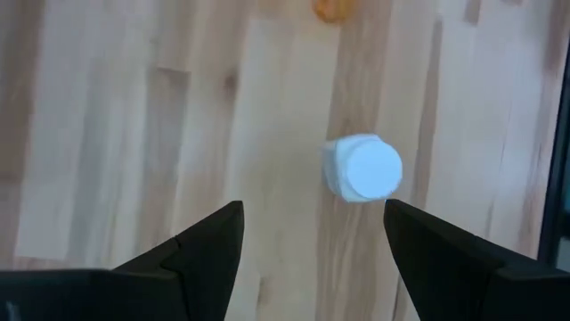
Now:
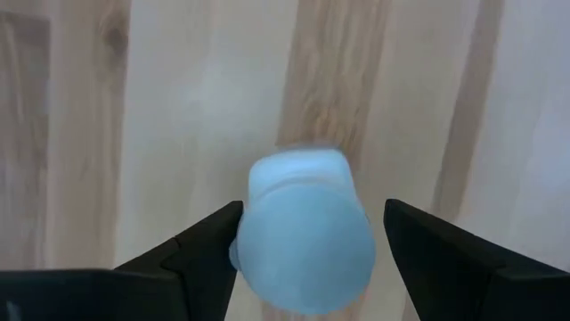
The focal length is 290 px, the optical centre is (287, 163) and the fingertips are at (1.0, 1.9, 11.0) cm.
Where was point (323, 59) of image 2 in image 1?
[350, 95]
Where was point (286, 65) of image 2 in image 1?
[330, 99]
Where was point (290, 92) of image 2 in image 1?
[333, 113]
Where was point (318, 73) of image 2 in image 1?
[347, 103]
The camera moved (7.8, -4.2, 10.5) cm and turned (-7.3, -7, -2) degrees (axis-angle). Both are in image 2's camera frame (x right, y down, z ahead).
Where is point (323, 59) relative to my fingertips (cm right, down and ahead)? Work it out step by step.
In image 1: (350, 95)
Lens distortion: small
With the camera's turn undone = (350, 95) rotated by (7.3, 7, 2) degrees = (395, 54)
Disparity in x = 395 - 323 = 72 px
Pixels from centre = 395 - 287 = 108 px
Depth = (focal length * move right - pixels from centre * move ahead) / disparity = (290 * 7.8 - 108 * 10.5) / 72 = (2262 - 1134) / 72 = 1128 / 72 = 15.7 cm
Right of the camera = (x - centre x) * depth / focal length = (323 - 287) * 15.7 / 290 = 1.9 cm
Down from the camera = (y - centre y) * depth / focal length = (59 - 163) * 15.7 / 290 = -5.6 cm
From the fingertips = (right, down, depth) - fingertips = (1.9, -5.6, 15.7) - (1.0, 1.9, 11.0) = (0.9, -7.5, 4.7) cm
Between the fingers? no
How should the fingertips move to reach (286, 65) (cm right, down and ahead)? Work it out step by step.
In image 1: (330, 99)
Lens distortion: small
With the camera's turn undone = (330, 99) rotated by (7.3, 7, 2) degrees = (373, 59)
Disparity in x = 373 - 286 = 87 px
Pixels from centre = 373 - 287 = 86 px
Depth = (focal length * move right - pixels from centre * move ahead) / disparity = (290 * 7.8 - 86 * 10.5) / 87 = (2262 - 903) / 87 = 1359 / 87 = 15.6 cm
Right of the camera = (x - centre x) * depth / focal length = (286 - 287) * 15.6 / 290 = -0.1 cm
Down from the camera = (y - centre y) * depth / focal length = (65 - 163) * 15.6 / 290 = -5.3 cm
From the fingertips = (right, down, depth) - fingertips = (-0.1, -5.3, 15.6) - (1.0, 1.9, 11.0) = (-1.1, -7.2, 4.6) cm
Between the fingers? no
